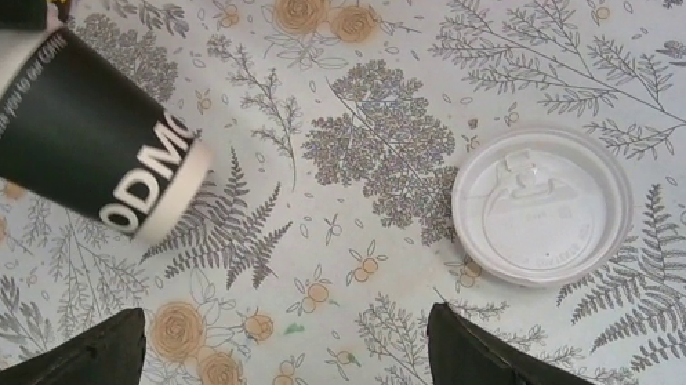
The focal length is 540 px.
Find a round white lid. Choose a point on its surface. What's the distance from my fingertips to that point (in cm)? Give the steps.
Where the fingertips would meet: pixel (285, 323), depth ~ 14.9 cm
Round white lid: pixel (543, 199), depth ~ 30.8 cm
Forward = object depth - fingertip depth = 30.8 - 14.9 = 15.9 cm
Right of the fingertips ~ 14.6 cm
Down from the fingertips ~ -5.0 cm
Total distance = sqrt(forward**2 + right**2 + down**2) = sqrt(15.9**2 + 14.6**2 + (-5.0)**2) = 22.2 cm
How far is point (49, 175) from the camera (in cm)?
24.7
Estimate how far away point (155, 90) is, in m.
0.39
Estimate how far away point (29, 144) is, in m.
0.24
